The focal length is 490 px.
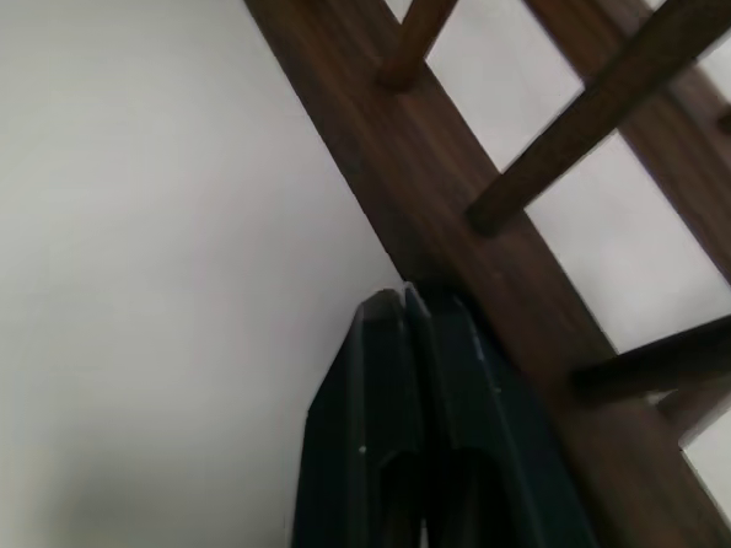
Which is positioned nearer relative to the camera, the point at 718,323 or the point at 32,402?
the point at 718,323

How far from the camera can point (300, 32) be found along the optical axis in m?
0.110

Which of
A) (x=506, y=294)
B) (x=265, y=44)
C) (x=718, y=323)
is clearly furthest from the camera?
(x=265, y=44)

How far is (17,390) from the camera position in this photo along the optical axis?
89 millimetres

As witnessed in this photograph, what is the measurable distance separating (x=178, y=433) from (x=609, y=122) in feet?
0.295

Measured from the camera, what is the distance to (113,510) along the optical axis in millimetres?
85

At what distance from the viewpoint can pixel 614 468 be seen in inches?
3.29

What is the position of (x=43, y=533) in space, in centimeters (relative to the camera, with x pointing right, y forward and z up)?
(-5.5, 8.1, -4.4)

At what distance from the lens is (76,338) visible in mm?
95

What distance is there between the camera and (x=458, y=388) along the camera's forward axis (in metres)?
0.063

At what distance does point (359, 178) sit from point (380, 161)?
1.0 centimetres

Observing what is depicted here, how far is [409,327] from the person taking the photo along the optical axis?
7.7 centimetres

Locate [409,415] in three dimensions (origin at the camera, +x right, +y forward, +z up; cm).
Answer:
(0.6, 6.1, -1.8)

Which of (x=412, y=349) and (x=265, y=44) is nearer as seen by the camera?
(x=412, y=349)

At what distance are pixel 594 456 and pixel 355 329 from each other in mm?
48

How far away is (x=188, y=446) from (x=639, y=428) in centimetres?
8.2

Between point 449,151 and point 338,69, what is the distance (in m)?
0.031

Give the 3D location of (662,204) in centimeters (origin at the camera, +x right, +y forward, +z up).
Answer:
(9.2, 15.1, 2.1)

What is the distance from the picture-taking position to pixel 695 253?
5.82 inches

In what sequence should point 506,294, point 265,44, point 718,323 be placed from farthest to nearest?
point 265,44
point 506,294
point 718,323

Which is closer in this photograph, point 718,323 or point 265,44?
point 718,323

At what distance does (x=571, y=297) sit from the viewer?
0.294 feet
